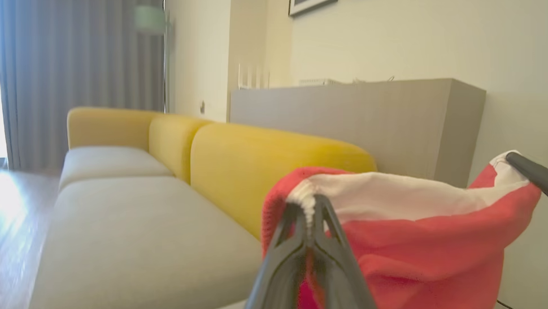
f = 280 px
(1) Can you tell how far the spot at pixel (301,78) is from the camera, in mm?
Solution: about 1725 millimetres
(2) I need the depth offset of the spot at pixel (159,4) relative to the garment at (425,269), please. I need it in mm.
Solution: about 3389 millimetres
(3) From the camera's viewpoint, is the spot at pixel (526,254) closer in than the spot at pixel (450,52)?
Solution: yes
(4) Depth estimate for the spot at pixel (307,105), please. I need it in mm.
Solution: about 1264 millimetres
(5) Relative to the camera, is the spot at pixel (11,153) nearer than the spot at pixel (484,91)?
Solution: no
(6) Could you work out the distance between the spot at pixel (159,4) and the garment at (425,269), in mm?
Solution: about 4090 millimetres
